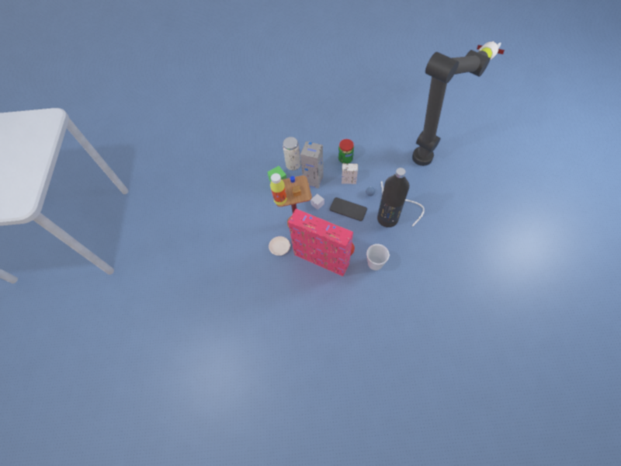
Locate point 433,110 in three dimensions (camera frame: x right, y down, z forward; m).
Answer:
(0.437, -0.434, 1.325)

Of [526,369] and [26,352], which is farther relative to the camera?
[26,352]

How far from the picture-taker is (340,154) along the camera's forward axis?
5.335 ft

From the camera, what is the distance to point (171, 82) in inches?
77.57

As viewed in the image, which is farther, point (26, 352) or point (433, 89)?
point (26, 352)

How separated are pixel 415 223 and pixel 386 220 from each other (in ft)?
0.441

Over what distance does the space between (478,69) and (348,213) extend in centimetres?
70.1

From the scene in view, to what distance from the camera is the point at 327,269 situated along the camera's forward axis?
1.425 metres

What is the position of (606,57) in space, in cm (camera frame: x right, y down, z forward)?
(152.5, -90.1, 192.2)

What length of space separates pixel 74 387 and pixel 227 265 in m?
0.650

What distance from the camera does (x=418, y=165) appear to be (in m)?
1.643

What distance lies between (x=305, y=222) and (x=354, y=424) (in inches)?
26.01

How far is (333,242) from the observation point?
3.964ft

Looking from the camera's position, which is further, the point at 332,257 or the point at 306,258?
the point at 306,258

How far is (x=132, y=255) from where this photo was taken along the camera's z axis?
1.496 meters

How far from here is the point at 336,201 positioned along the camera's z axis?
5.143 feet

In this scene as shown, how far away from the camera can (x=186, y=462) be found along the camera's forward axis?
1.151 meters

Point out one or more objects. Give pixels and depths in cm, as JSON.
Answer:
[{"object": "bottle", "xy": [393, 199], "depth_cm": 132.8}, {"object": "bowl", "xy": [279, 245], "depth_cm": 148.6}, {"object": "phone", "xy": [348, 209], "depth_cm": 154.7}, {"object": "box", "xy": [320, 241], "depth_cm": 124.8}]
